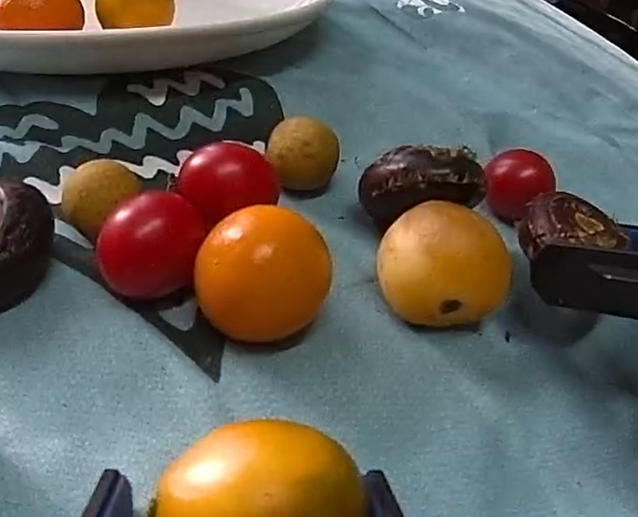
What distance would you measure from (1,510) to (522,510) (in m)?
0.129

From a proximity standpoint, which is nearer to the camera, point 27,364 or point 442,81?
point 27,364

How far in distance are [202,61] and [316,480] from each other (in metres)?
0.199

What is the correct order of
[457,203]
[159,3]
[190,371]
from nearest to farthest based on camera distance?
1. [190,371]
2. [457,203]
3. [159,3]

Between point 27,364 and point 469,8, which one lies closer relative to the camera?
point 27,364

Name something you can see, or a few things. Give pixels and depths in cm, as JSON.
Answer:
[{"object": "yellow fruit", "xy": [444, 264], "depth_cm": 15.5}, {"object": "orange fruit", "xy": [262, 273], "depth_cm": 13.9}, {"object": "white oval plate", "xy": [242, 26], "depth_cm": 22.5}, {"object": "yellow-orange fruit", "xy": [257, 515], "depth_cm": 8.9}]

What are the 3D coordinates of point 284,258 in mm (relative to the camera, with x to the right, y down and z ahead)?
(-9, 0, 142)

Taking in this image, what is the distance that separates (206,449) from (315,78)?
0.209 meters

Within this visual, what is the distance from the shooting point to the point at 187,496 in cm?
9.1

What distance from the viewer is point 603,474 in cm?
14.4

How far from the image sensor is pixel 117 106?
0.223m

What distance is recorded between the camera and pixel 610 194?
0.248 meters

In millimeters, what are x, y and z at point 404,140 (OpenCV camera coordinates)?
(38, -52, 246)

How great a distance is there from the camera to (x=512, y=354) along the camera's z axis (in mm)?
170

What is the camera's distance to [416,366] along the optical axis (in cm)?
15.8

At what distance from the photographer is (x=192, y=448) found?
100 mm

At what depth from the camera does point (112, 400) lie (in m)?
0.132

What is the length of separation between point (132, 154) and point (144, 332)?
87 millimetres
